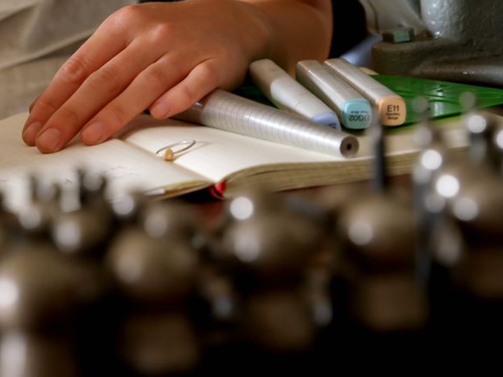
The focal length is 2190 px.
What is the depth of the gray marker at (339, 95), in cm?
117.6
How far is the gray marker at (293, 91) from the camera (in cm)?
118.6
